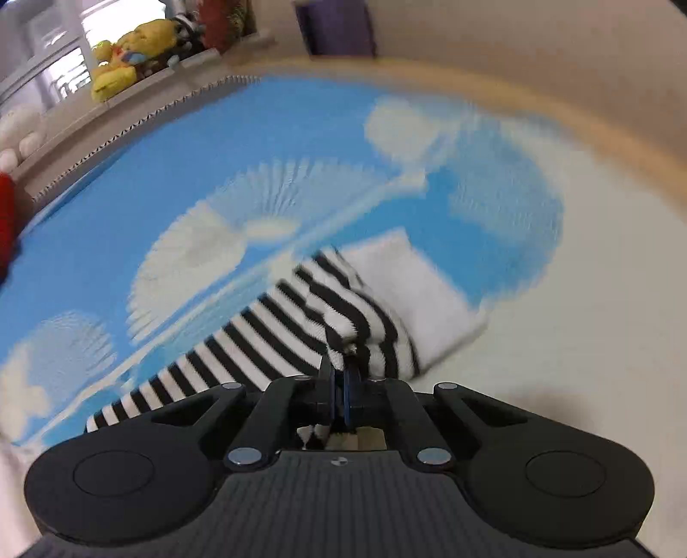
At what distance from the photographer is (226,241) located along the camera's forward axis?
0.895 ft

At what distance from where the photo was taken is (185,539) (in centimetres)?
3.3

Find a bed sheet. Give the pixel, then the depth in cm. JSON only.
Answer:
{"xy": [128, 223], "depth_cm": 35.0}

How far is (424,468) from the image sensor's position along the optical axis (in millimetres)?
54

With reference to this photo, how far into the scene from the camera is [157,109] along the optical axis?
81.6 cm

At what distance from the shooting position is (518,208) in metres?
0.232

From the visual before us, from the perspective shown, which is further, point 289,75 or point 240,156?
point 289,75

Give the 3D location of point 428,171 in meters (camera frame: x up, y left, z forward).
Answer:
(0.113, -0.083, 0.285)

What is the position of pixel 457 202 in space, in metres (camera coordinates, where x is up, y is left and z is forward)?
(0.073, -0.095, 0.248)

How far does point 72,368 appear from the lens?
0.207 metres

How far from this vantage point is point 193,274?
0.253 meters

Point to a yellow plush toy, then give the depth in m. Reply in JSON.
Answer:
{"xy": [125, 56], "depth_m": 0.692}

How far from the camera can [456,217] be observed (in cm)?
23.7

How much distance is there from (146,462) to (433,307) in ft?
0.551

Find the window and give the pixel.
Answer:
(47, 56)

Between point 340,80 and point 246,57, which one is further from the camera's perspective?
point 246,57

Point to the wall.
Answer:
(536,38)

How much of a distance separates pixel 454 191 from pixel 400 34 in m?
0.819

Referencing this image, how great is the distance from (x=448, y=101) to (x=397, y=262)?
33.4cm

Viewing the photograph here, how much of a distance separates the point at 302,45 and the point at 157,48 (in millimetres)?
529

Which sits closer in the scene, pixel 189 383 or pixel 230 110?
pixel 189 383
